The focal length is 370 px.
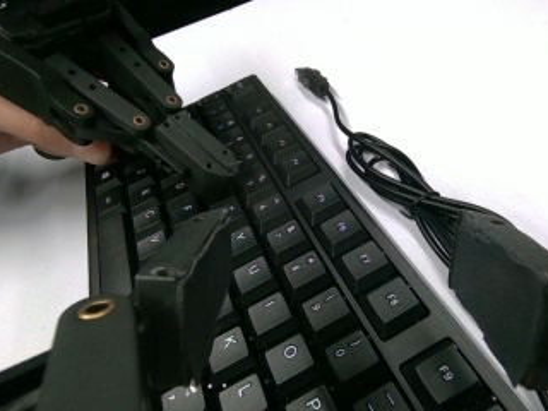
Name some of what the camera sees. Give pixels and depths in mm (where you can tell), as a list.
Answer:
- cable (405, 187)
- loose USB plug (310, 79): 256 mm
- keyboard (285, 249): 153 mm

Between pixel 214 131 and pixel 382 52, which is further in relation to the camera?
pixel 382 52

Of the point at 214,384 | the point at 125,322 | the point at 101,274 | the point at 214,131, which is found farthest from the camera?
the point at 214,131

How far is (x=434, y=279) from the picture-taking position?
148mm

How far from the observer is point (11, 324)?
19.7 centimetres

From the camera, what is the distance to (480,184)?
6.76 inches

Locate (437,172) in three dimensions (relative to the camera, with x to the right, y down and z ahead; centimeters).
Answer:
(8.4, -1.7, 18.4)

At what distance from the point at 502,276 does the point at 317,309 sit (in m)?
0.07

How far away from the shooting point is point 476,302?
83 millimetres

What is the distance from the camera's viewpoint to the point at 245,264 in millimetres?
155

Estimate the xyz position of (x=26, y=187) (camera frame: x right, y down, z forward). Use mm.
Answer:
(-174, -13, 277)

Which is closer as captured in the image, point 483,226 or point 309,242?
point 483,226

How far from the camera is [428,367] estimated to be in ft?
0.35

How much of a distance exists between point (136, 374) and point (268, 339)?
8.5cm

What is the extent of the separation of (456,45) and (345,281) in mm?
208

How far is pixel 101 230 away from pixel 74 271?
0.099 feet

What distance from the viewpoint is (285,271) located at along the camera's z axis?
147 mm

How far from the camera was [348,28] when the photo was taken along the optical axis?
309 millimetres
